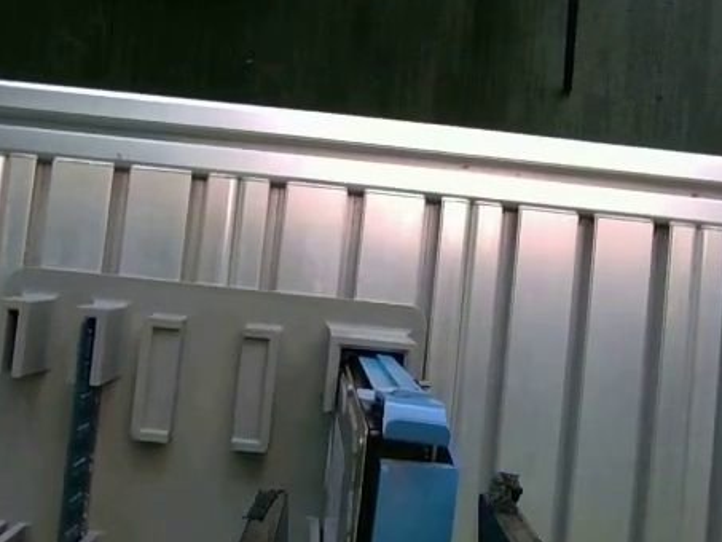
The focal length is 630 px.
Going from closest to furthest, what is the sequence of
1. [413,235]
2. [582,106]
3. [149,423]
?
[149,423]
[413,235]
[582,106]

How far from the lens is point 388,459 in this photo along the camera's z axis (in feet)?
0.535

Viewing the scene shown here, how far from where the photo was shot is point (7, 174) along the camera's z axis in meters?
0.308

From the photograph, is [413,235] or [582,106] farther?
[582,106]

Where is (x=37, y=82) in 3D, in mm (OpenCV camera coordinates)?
(-575, -336, 1086)

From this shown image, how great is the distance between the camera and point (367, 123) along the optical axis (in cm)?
31.9

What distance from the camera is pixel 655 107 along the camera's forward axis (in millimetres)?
1161

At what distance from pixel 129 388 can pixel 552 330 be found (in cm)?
21.2

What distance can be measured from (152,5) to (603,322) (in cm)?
104.1

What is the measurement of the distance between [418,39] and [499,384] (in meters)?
0.931

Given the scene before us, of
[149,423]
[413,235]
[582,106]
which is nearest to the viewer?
[149,423]

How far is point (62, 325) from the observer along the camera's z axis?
0.993ft

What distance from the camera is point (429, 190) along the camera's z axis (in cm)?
32.1

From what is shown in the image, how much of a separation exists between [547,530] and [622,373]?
8.7cm

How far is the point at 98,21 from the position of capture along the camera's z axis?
108.9cm

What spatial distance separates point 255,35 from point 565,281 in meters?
0.933

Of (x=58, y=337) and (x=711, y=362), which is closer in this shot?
(x=58, y=337)

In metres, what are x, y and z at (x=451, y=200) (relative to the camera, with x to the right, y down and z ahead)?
(0.046, -0.036, 0.323)

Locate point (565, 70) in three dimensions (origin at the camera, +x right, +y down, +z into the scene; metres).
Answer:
(0.370, -0.364, 1.142)

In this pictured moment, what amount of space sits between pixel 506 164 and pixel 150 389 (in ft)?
0.685

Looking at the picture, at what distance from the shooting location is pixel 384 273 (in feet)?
1.048

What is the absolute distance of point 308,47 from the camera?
3.640ft

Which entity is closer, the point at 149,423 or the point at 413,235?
the point at 149,423
